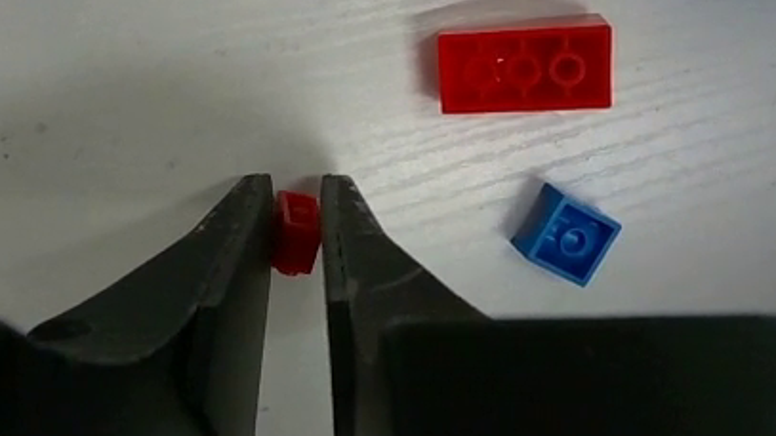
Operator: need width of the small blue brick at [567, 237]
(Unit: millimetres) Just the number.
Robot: 18
